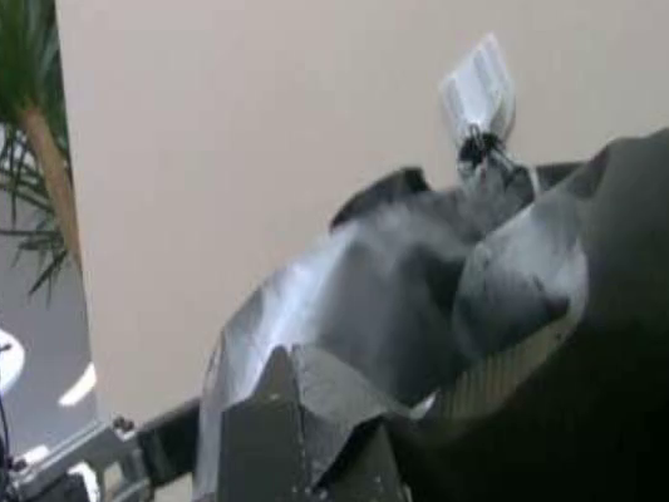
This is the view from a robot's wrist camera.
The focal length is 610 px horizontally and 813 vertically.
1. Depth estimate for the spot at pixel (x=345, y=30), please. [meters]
0.52
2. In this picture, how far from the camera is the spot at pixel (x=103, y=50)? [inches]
34
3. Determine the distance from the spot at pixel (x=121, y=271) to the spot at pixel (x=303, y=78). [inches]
15
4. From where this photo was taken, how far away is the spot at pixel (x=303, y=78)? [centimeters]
55
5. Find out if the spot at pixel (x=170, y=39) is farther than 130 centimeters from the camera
no
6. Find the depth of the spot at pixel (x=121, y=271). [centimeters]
78
